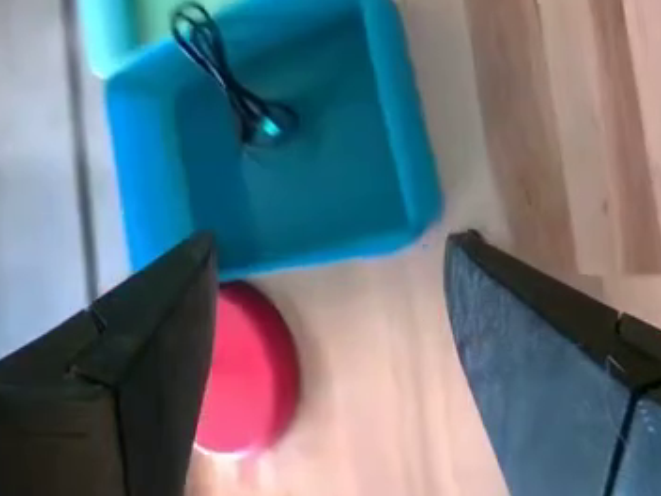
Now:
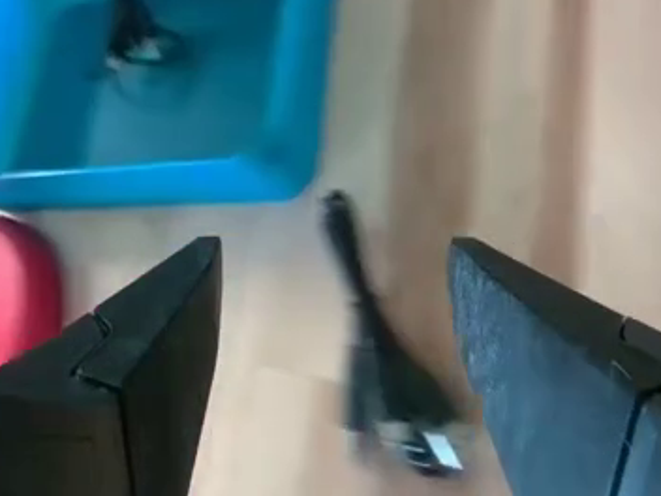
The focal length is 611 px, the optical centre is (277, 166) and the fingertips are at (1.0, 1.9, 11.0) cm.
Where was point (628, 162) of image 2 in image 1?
out of view
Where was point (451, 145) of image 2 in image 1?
[541, 167]
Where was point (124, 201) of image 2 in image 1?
[305, 266]
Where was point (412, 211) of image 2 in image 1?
[526, 227]
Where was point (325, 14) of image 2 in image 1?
[408, 75]
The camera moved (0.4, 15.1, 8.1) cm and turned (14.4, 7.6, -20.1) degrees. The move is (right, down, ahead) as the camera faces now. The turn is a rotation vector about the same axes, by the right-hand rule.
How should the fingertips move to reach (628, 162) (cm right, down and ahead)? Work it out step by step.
Match in image 1: out of view, so can't triangulate
Depth ≈ 25.3 cm
Right of the camera ≈ 14.7 cm
Down from the camera ≈ -0.2 cm
Offset = (right, down, depth) - fingertips = (14.7, -0.2, 25.3) - (1.0, 1.9, 11.0) = (13.7, -2.1, 14.3) cm
Between the fingers? no
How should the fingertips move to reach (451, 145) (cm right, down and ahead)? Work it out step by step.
Match in image 1: (541, 167)
Lens distortion: small
Corrected for the turn = (541, 167) rotated by (-14.4, -7.6, 20.1) degrees = (418, 396)
Disparity in y = 396 - 145 = 251 px
Pixels from centre = 396 - 166 = 230 px
Depth = (focal length · move down - pixels from centre · move ahead) / disparity = (611 · 15.1 - 230 · 8.1) / 251 = (9226.1 - 1863) / 251 = 7363.1 / 251 = 29.3 cm
Right of the camera = (x - centre x) · depth / focal length = (451 - 277) · 29.3 / 611 = 8.3 cm
Down from the camera = (y - centre y) · depth / focal length = (145 - 166) · 29.3 / 611 = -1.0 cm
Offset = (right, down, depth) - fingertips = (8.3, -1.0, 29.3) - (1.0, 1.9, 11.0) = (7.3, -2.9, 18.3) cm
Between the fingers? no
